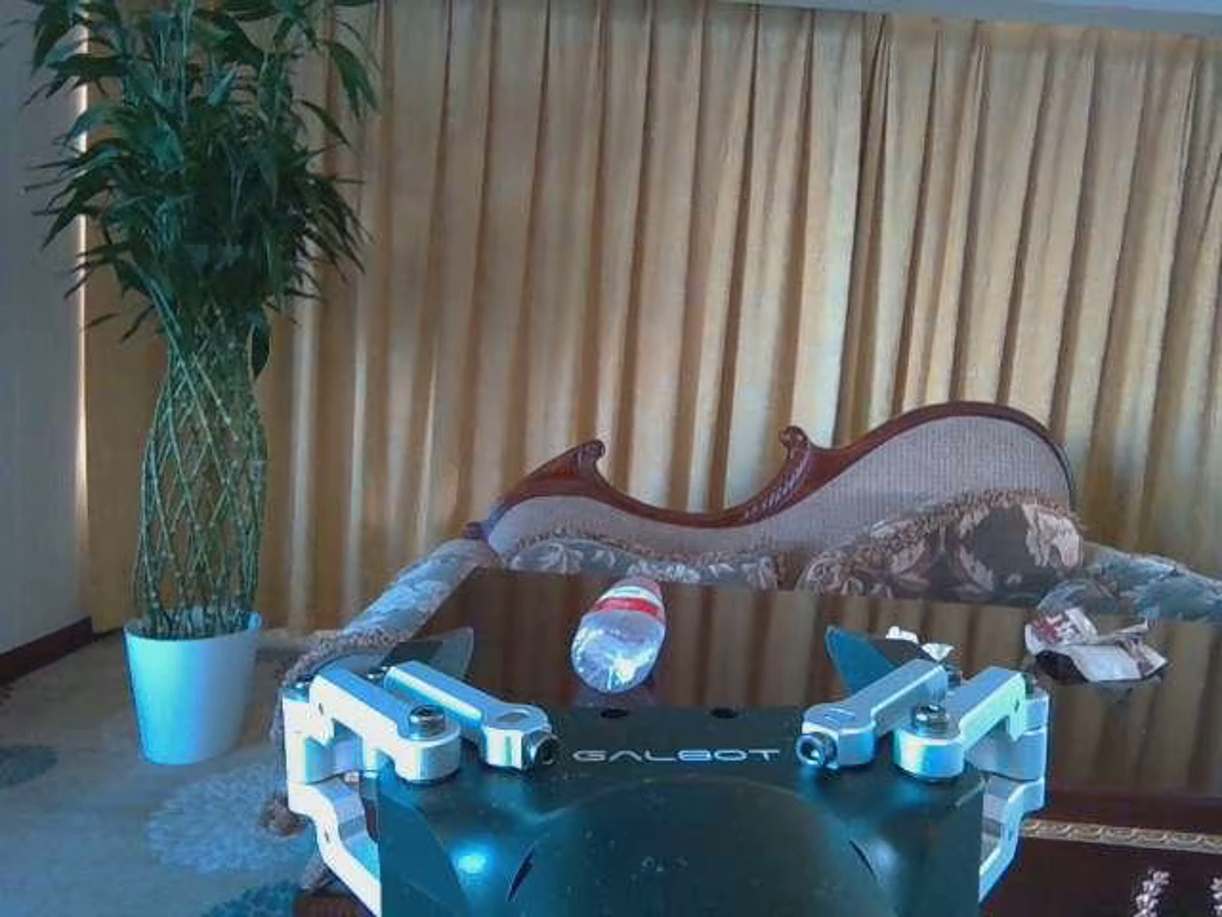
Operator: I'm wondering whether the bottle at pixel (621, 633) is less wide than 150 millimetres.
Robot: yes
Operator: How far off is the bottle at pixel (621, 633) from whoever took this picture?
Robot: 598 millimetres
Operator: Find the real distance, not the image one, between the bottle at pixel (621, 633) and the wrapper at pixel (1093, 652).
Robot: 486 millimetres
